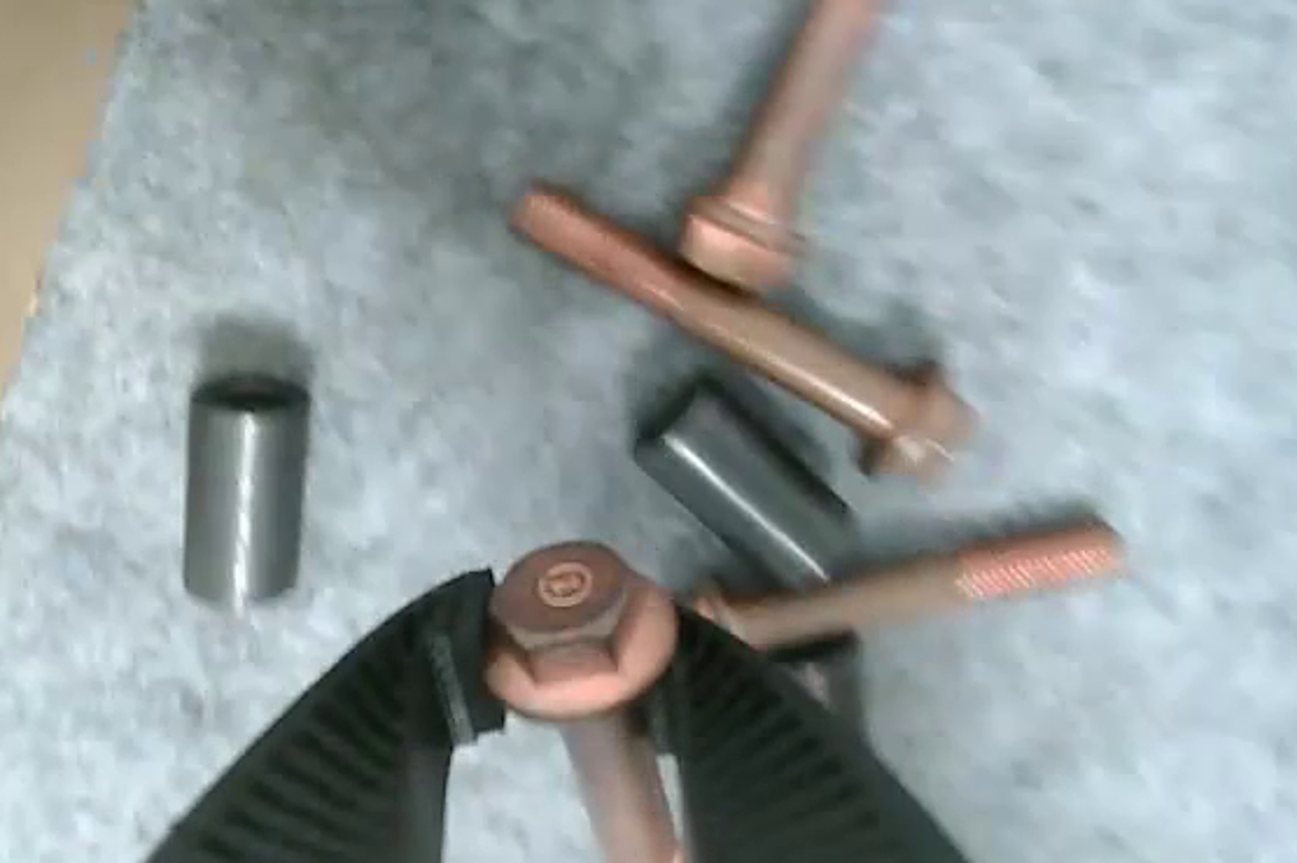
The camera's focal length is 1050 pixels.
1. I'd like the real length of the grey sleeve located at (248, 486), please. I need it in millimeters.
37mm
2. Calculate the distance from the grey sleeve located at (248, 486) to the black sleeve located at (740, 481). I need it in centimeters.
7.4cm
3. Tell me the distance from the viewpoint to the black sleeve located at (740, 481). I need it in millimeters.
160mm
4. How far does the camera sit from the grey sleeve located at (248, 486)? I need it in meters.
0.158m
